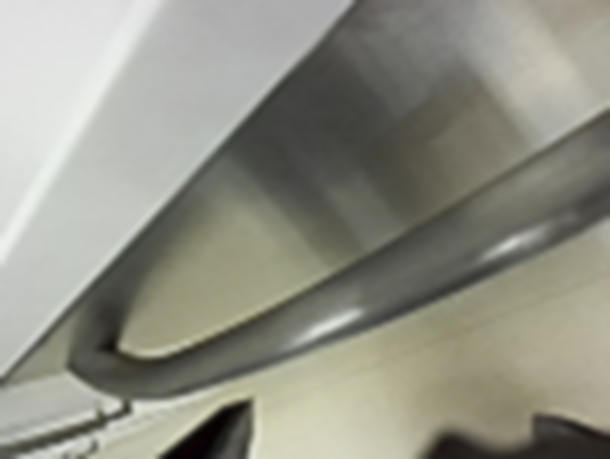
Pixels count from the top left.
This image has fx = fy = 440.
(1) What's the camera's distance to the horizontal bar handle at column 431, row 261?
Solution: 136mm, roughly.
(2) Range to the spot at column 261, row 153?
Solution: Around 138mm.
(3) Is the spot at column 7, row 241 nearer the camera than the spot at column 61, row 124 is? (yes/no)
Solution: no
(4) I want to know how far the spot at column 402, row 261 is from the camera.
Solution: The spot at column 402, row 261 sits about 141mm away.
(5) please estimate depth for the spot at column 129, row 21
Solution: Estimated at 96mm.
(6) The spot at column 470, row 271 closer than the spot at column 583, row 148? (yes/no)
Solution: no
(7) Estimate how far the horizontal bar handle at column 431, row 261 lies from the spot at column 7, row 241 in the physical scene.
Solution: I get 139mm.
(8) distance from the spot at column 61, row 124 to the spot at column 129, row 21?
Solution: Around 37mm, point to point.
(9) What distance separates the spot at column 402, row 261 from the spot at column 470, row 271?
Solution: About 21mm, straight-line.
